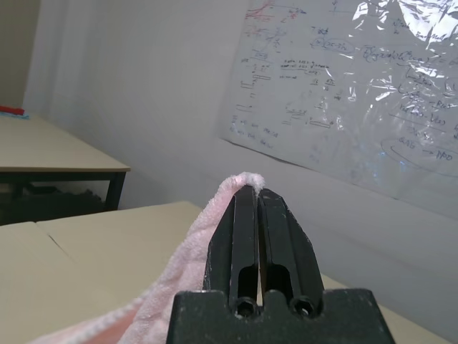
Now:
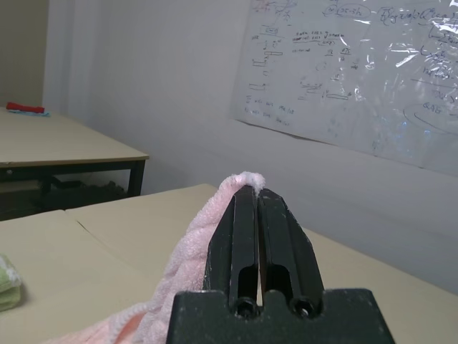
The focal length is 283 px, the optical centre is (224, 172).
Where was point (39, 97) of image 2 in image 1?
[21, 99]
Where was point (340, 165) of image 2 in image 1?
[319, 191]
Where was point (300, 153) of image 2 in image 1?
[281, 176]
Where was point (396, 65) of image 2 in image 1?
[375, 99]
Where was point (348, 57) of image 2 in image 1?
[332, 88]
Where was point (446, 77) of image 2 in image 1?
[420, 115]
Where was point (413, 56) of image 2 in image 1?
[391, 92]
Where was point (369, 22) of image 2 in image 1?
[352, 57]
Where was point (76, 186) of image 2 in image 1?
[50, 193]
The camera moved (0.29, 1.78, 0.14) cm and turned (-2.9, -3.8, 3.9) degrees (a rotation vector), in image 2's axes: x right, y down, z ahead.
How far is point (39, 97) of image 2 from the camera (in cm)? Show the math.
Same point in image 1: (21, 99)
Lens distortion: small
With the camera's turn undone = (21, 99) rotated by (2.9, 3.8, -3.9) degrees = (41, 100)
Disparity in y = 100 - 97 = 3 px, too small to triangulate
Depth ≈ 222.0 cm
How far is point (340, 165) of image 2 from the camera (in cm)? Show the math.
Same point in image 1: (319, 191)
Lens distortion: small
With the camera's turn undone = (319, 191) rotated by (2.9, 3.8, -3.9) degrees = (341, 170)
Disparity in y = 170 - 165 = 5 px, too small to triangulate
Depth ≈ 126.1 cm
